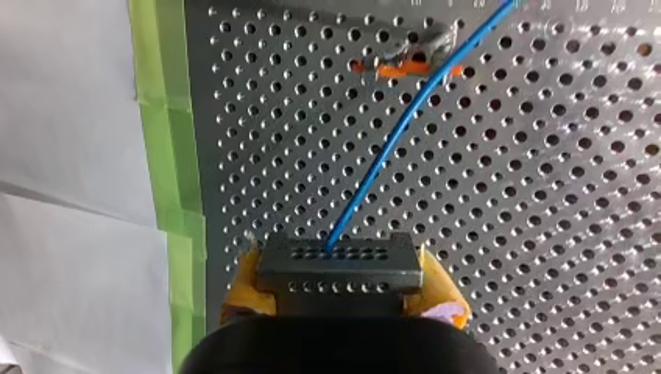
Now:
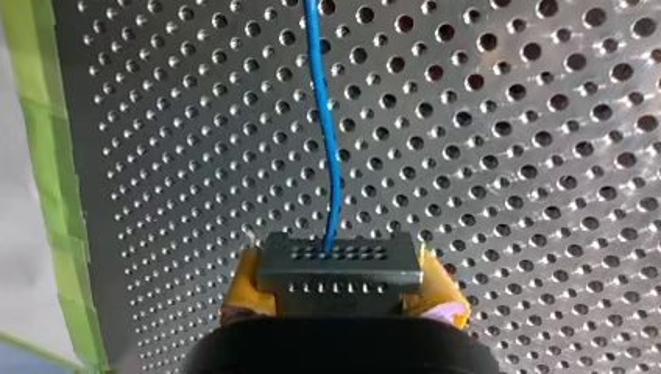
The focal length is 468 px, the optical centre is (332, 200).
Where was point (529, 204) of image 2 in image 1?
[541, 358]
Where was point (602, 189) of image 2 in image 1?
[587, 345]
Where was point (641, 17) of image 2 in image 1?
[584, 249]
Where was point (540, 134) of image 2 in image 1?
[539, 313]
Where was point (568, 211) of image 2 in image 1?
[568, 361]
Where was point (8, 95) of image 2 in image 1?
[160, 302]
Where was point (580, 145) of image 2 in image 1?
[566, 319]
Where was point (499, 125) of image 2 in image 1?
[512, 308]
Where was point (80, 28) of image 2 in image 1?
[224, 261]
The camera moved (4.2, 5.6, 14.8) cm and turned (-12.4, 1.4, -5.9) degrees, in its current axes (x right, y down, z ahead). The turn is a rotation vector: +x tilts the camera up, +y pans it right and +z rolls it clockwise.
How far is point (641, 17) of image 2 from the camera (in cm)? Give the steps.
In image 1: (584, 249)
Lens distortion: small
Without the rotation = (584, 249) rotated by (12.4, -1.4, 5.9) degrees = (567, 172)
Shift in y = 172 - 17 = 155 px
Pixels from centre = 172 - 200 = -28 px
Depth = (focal length * move down - pixels from centre * move ahead) / shift = (468 * 5.6 - (-28) * 14.8) / 155 = (2620.8 - (-414.4)) / 155 = 3035.2 / 155 = 19.6 cm
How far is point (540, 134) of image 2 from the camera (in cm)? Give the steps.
In image 1: (539, 313)
Lens distortion: small
Without the rotation = (539, 313) rotated by (12.4, -1.4, 5.9) degrees = (512, 228)
Shift in y = 228 - 134 = 94 px
Pixels from centre = 228 - 200 = 28 px
Depth = (focal length * move down - pixels from centre * move ahead) / shift = (468 * 5.6 - 28 * 14.8) / 94 = (2620.8 - 414.4) / 94 = 2206.4 / 94 = 23.5 cm
